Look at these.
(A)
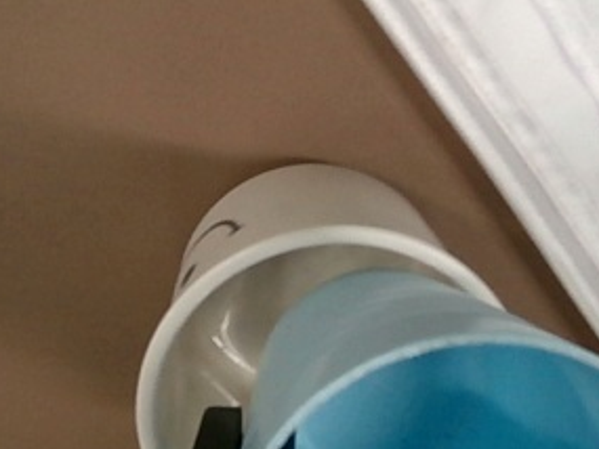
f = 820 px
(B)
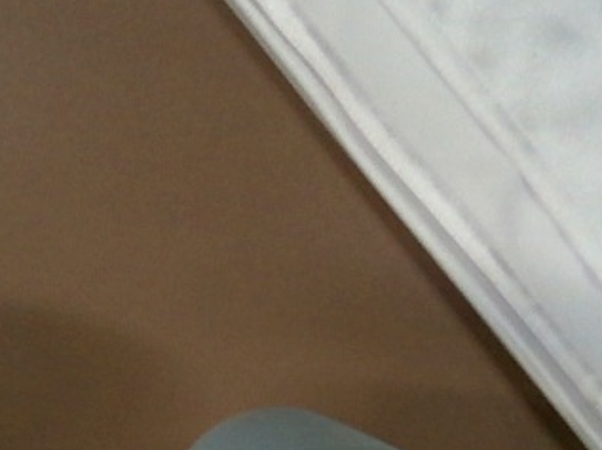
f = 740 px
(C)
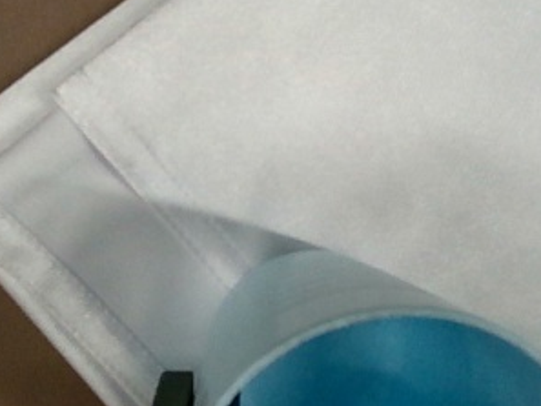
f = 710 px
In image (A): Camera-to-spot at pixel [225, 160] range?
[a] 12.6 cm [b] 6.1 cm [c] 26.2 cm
c
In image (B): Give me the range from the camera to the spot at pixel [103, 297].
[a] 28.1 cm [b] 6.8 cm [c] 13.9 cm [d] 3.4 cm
a
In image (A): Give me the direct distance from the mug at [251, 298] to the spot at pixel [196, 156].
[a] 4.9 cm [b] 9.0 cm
a
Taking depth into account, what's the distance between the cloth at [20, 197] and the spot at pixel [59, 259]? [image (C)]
2.1 cm
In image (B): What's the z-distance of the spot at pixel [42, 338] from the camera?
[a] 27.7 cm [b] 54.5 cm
a
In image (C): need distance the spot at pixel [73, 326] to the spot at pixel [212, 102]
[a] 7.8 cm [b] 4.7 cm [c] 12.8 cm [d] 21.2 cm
a
